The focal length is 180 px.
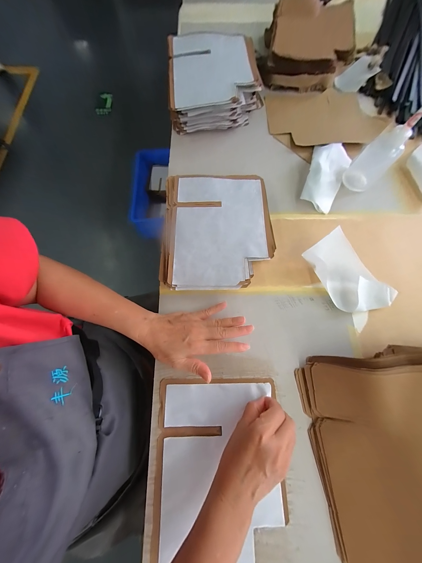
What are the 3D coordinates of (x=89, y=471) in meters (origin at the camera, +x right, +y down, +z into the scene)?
(-0.138, 0.216, 0.209)

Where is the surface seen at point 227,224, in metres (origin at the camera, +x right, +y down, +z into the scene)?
(0.034, -0.117, 0.373)

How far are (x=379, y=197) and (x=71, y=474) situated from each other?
2.307 feet

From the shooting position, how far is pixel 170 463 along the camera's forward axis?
28.3cm

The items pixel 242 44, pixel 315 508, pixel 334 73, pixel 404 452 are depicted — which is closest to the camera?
pixel 404 452

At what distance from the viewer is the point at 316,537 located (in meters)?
0.26

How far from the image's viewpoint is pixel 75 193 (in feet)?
5.15

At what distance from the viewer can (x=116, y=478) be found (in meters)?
0.29

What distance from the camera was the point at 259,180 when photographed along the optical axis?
1.305 feet

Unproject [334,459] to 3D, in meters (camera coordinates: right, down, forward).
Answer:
(0.185, 0.267, 0.276)

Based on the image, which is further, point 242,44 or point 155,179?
point 155,179

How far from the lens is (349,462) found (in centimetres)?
26.8

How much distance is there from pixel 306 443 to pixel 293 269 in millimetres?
294

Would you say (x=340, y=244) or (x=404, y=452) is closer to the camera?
(x=404, y=452)

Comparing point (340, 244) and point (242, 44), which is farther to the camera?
point (242, 44)

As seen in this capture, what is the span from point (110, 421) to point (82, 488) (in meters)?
0.08

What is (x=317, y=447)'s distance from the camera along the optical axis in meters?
0.29

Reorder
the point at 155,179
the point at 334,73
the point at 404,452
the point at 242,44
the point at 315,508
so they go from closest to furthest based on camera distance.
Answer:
1. the point at 404,452
2. the point at 315,508
3. the point at 242,44
4. the point at 334,73
5. the point at 155,179

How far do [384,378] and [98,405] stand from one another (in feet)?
1.36

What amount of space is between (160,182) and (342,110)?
96.1cm

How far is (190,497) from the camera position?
10.63 inches

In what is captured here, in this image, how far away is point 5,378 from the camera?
16.7cm

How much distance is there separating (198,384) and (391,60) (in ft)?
3.04
